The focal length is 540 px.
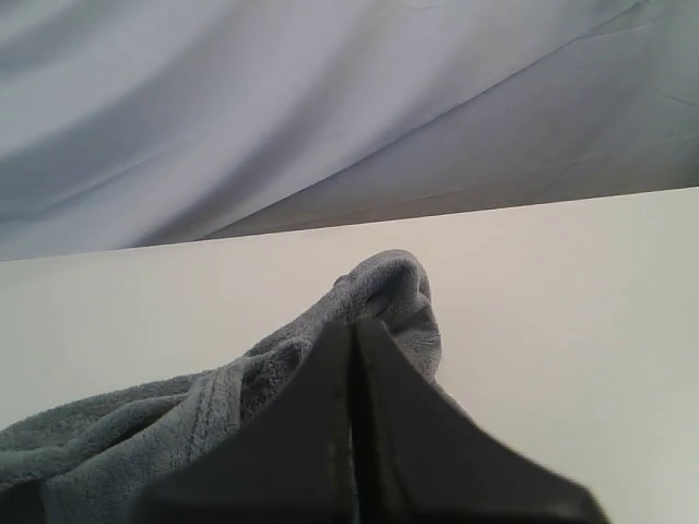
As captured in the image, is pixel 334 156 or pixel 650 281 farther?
pixel 334 156

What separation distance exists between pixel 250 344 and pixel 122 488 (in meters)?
0.24

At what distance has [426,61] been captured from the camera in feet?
3.31

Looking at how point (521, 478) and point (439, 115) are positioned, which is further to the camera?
point (439, 115)

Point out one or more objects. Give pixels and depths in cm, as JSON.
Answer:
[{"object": "towel", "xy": [220, 405], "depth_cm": 27.9}]

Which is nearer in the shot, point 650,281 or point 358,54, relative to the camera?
point 650,281

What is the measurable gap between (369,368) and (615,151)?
3.905ft

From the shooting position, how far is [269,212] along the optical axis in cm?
114.9

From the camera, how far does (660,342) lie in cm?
42.2

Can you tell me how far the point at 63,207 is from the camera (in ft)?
3.71

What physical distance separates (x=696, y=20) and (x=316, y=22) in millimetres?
713

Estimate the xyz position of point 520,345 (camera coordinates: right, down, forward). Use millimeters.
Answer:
(140, 87, 437)

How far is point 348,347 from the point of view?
0.10m

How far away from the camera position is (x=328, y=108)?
104.2 centimetres

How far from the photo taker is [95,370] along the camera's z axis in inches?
19.16

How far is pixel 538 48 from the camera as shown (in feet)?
3.34

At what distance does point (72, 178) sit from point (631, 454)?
3.580 ft

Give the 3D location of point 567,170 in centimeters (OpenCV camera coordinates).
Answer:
(46.3, -14.1, 113.9)
